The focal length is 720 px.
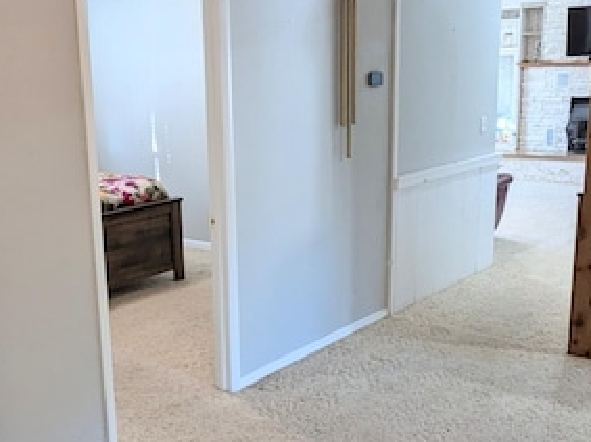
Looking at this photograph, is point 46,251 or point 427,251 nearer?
point 46,251

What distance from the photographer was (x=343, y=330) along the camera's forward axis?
14.7ft

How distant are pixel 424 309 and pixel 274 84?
207 centimetres

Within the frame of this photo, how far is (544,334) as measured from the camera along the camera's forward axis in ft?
15.0

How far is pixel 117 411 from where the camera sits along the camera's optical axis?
348cm

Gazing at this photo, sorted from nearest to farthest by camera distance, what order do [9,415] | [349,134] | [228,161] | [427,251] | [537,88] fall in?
[9,415], [228,161], [349,134], [427,251], [537,88]

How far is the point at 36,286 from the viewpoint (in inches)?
106

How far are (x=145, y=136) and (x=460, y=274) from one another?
3.32 m

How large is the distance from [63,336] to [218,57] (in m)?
1.48

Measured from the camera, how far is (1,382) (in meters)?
2.60

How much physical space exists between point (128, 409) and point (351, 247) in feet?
5.56

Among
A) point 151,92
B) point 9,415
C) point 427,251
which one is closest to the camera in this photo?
point 9,415

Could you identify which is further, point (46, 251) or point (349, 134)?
point (349, 134)

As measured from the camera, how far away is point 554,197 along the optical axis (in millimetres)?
9162

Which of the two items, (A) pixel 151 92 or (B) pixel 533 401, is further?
(A) pixel 151 92

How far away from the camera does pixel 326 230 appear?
4.22 metres

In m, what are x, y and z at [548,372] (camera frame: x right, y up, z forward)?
(1.35, -0.82, 4.01)

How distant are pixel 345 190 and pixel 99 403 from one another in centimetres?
198

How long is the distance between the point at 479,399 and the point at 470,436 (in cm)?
41

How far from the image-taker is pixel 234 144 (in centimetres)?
352

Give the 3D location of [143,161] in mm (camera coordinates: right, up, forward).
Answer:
(-1543, 594, 7084)

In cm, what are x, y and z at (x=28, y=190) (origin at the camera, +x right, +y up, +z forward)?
(-101, 11, 262)

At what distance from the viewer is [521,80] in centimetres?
1230
